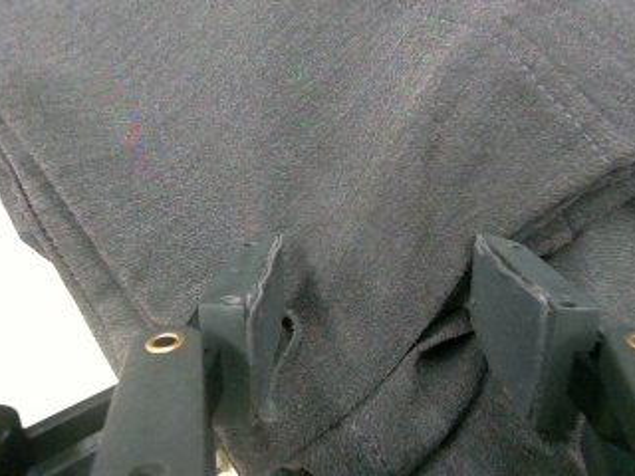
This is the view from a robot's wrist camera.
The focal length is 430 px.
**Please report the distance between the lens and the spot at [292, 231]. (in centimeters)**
13 cm

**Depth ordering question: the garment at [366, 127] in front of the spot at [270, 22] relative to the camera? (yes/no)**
Yes

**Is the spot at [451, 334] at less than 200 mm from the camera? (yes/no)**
Yes

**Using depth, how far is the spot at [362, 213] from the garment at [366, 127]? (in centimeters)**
3 cm

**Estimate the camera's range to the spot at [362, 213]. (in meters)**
0.11 m

